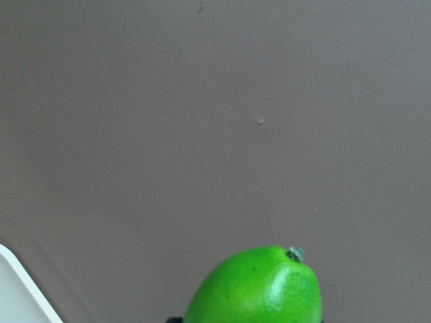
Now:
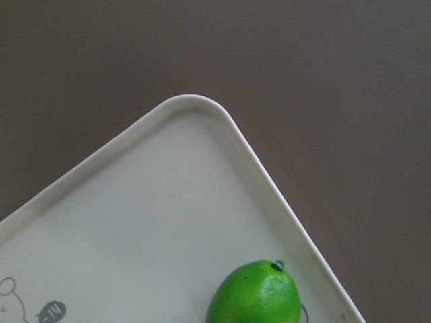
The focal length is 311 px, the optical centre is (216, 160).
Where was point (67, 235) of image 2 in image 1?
out of view
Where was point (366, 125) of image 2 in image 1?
[125, 264]
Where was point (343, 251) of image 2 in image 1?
out of view
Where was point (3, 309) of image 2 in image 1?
out of view
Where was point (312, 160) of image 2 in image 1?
[86, 289]
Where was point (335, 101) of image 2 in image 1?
[101, 244]
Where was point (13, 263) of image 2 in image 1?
out of view
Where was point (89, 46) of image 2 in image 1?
out of view
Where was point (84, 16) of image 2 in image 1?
out of view
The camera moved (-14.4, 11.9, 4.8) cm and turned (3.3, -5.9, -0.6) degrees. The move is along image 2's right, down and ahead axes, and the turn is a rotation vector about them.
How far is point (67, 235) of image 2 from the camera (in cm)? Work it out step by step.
In image 1: out of view, so can't triangulate
Depth by eye ~ 23.8 cm
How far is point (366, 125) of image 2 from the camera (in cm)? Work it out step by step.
In image 1: (125, 264)
Lens distortion: small
Without the rotation = (125, 264) rotated by (-3.3, 5.9, 0.6) degrees = (156, 281)
Disparity in x = 156 - 366 = -210 px
Pixels from centre = 156 - 216 = -60 px
Depth = (focal length * move right - pixels from centre * move ahead) / disparity = (311 * (-14.4) - (-60) * 4.8) / (-210) = (-4478.4 - (-288)) / (-210) = -4190.4 / (-210) = 20.0 cm
